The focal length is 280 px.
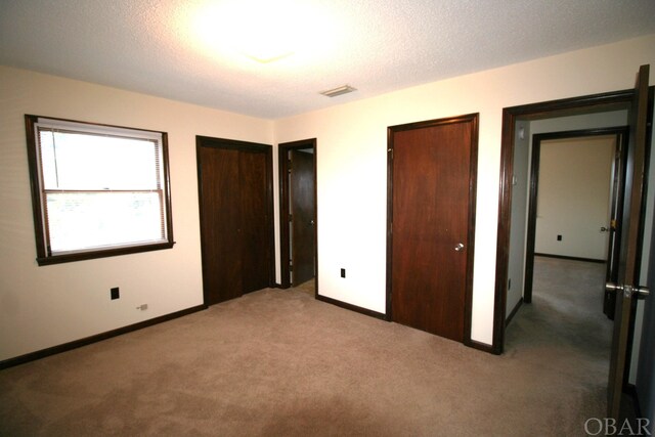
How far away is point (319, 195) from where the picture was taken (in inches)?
150

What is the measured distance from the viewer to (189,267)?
3492 mm

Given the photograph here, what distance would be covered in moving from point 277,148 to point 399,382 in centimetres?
336

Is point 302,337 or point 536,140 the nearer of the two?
point 302,337

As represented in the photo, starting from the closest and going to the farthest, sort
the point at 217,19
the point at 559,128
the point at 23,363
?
the point at 217,19, the point at 23,363, the point at 559,128

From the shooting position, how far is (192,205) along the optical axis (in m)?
3.48

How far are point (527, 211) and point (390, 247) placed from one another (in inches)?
75.0

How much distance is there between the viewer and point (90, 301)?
109 inches

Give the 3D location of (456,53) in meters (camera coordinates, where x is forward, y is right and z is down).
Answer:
(2.15, 0.98, -1.25)

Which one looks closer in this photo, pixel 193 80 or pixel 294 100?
pixel 193 80

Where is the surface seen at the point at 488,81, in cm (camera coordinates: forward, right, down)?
(247, 140, -119)

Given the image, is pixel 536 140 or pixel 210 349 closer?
pixel 210 349

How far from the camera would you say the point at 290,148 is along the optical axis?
421cm

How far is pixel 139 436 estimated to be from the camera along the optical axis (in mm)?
1723

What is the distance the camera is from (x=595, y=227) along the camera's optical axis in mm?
5793

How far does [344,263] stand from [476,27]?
2662 millimetres

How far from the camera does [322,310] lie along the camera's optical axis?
3.57m

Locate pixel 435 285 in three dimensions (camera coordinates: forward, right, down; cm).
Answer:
(289, 110, 68)

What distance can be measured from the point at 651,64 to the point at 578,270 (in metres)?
4.61

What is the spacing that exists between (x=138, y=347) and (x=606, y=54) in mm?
4526

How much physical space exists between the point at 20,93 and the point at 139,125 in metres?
0.86

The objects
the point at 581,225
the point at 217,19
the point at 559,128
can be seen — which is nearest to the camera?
the point at 217,19

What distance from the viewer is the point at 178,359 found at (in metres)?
2.51
